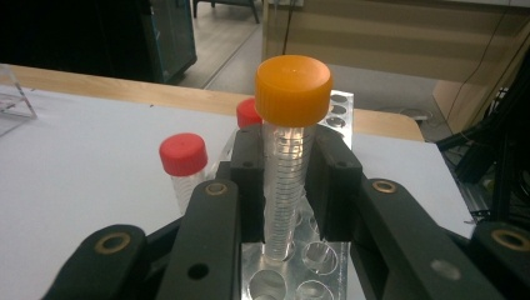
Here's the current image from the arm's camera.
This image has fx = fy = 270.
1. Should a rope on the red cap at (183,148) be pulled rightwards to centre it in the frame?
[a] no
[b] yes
b
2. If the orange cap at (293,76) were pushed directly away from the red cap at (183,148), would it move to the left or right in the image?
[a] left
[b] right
b
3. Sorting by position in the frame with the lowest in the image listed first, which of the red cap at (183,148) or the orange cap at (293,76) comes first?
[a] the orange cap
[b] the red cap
b
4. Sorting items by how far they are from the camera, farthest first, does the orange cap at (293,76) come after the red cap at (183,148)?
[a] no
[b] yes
b
